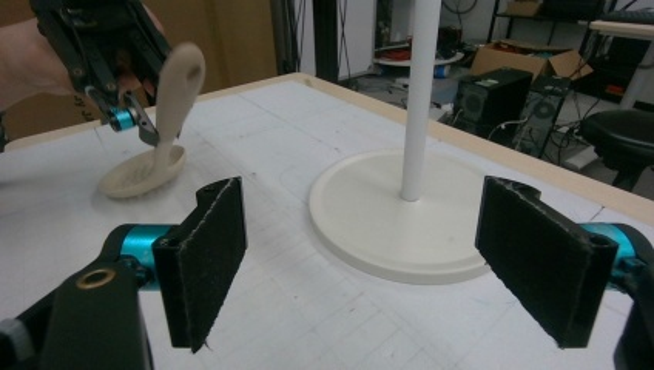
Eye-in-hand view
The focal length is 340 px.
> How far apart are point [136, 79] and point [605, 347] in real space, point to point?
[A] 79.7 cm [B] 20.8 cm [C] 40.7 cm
C
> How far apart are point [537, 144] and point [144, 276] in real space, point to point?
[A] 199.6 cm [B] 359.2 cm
A
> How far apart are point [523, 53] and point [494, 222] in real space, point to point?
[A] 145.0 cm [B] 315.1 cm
B
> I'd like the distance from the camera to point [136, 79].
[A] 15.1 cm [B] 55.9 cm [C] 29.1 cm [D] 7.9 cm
C
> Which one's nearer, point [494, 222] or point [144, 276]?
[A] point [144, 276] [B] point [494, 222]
A
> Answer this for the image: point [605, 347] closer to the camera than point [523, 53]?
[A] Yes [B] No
A
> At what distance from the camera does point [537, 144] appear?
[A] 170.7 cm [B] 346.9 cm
A
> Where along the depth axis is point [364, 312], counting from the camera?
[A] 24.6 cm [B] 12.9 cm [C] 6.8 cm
A
